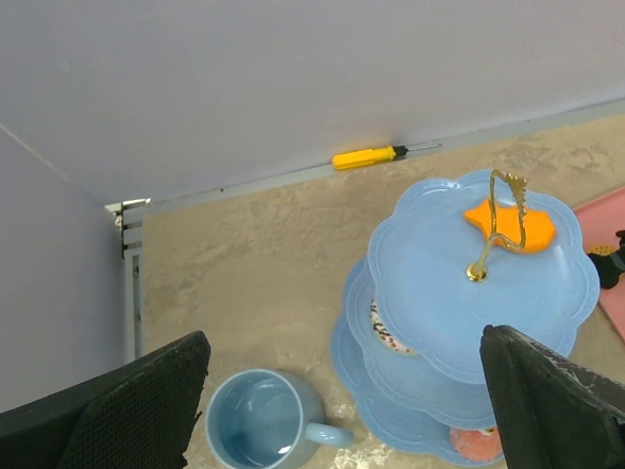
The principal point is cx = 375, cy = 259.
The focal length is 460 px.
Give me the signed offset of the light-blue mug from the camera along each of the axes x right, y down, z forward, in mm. (-113, 177, 473)
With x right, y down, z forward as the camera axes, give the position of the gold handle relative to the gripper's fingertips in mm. (78, -17, 169)
